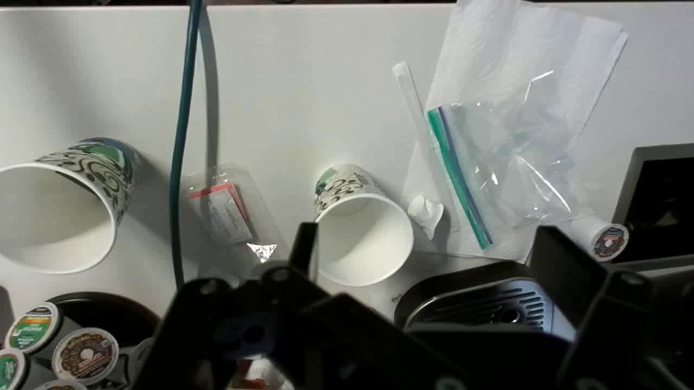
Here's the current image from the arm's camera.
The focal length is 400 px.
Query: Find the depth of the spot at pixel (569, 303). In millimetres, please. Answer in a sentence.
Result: That's 134 mm.
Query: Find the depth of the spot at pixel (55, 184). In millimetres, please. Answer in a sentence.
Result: That's 329 mm.
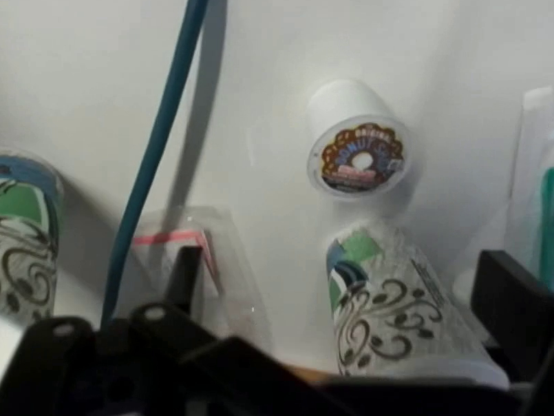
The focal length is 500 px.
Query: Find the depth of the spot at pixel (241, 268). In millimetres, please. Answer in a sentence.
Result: That's 349 mm.
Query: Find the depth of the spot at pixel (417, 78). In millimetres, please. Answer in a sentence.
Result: That's 261 mm.
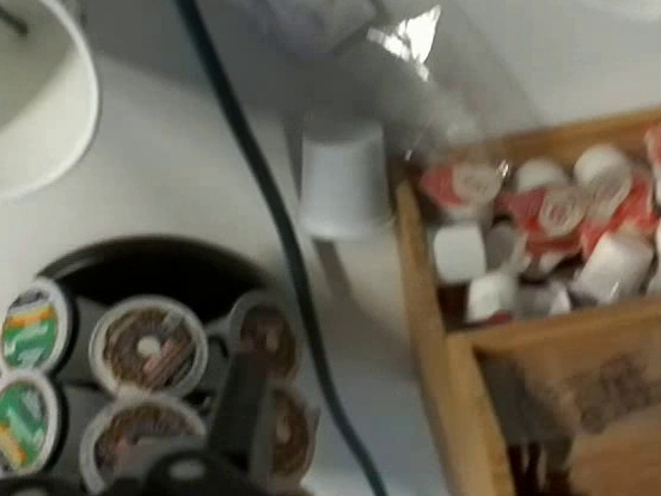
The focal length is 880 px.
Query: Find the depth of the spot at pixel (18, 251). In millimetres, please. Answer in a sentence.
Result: That's 457 mm.
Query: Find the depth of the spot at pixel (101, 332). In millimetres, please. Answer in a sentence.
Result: That's 387 mm.
